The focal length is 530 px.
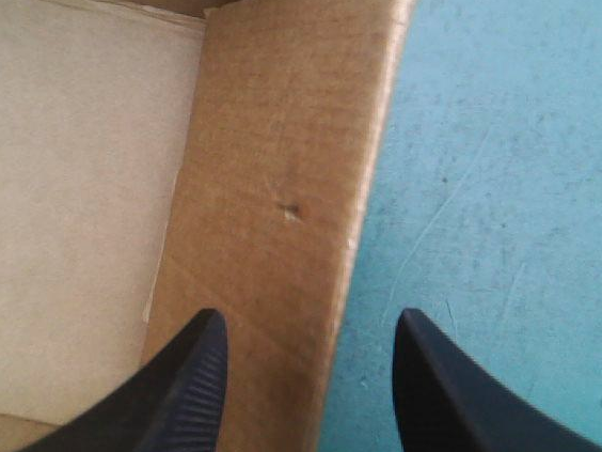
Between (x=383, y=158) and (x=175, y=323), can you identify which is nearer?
(x=175, y=323)

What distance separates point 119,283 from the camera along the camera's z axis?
0.22 meters

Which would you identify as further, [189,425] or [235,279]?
[235,279]

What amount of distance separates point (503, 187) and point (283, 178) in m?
0.12

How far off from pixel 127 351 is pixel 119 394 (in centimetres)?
14.8

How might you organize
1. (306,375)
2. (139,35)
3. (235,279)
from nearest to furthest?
(306,375) < (235,279) < (139,35)

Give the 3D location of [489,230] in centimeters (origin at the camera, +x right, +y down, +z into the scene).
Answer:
(7.9, 0.2, 22.1)

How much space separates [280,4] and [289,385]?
105 mm

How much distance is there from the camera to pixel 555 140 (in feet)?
0.72

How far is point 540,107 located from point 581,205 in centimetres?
4.4

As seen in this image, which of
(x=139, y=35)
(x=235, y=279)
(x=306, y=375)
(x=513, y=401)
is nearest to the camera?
(x=513, y=401)

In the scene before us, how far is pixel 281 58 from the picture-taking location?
0.483ft

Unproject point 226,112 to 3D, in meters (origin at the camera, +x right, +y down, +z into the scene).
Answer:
(-0.025, -0.038, 0.178)

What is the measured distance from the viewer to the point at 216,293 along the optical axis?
0.538ft

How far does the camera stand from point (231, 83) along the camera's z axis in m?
0.18

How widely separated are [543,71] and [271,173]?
140mm

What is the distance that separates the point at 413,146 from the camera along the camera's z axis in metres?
0.22

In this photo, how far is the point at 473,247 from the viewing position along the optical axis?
0.22 m

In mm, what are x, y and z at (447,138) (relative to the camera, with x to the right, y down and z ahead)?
(61, -36, 218)

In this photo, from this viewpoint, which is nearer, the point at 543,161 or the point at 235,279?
the point at 235,279

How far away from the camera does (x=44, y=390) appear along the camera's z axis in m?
0.22

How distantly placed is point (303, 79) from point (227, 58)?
0.06 m

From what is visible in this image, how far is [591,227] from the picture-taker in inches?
8.71
